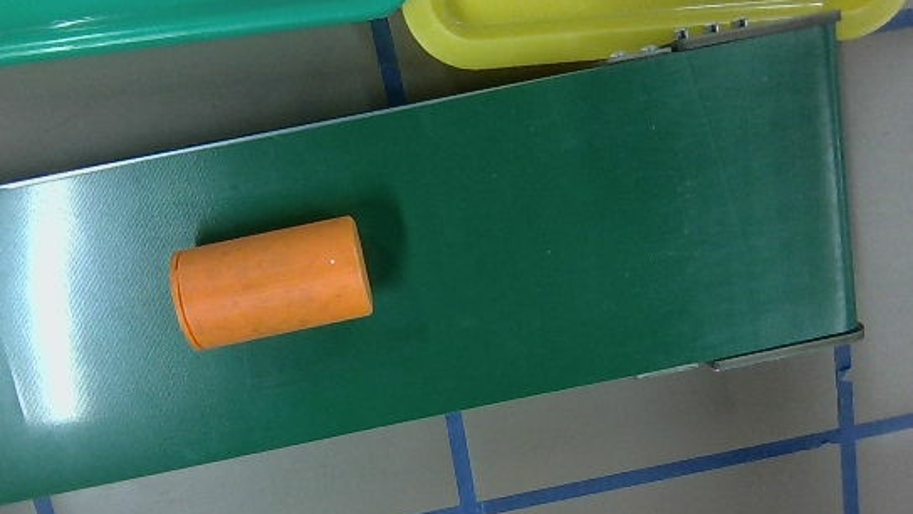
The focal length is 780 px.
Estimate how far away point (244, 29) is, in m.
0.377
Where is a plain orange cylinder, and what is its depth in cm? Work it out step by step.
Pixel: (287, 279)
Endpoints: (176, 304), (363, 264)
Span in pixels = √((363 - 176)² + (304 - 264)²) = 191 px
True span ≈ 8.1 cm
Depth = focal length · true span / span in pixels = 780 · 8.1 / 191 = 33.1 cm
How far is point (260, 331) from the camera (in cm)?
34.2
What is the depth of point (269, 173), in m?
0.357
